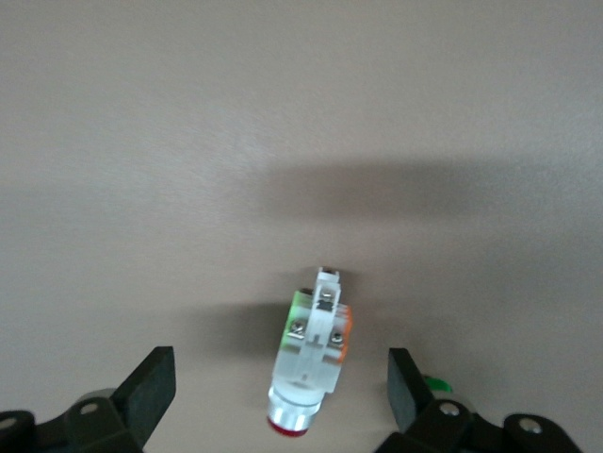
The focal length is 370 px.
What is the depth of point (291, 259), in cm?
20.0
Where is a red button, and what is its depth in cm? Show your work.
Position in the image: (310, 354)
Endpoints: (289, 435), (333, 271)
Apparent size = √((333 - 289)² + (435 - 271)²) = 170 px
Real size ≈ 8.5 cm
Depth = focal length × real size / apparent size = 370 × 8.5 / 170 = 18.5 cm
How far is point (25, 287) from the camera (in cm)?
21.1
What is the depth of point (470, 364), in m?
0.203
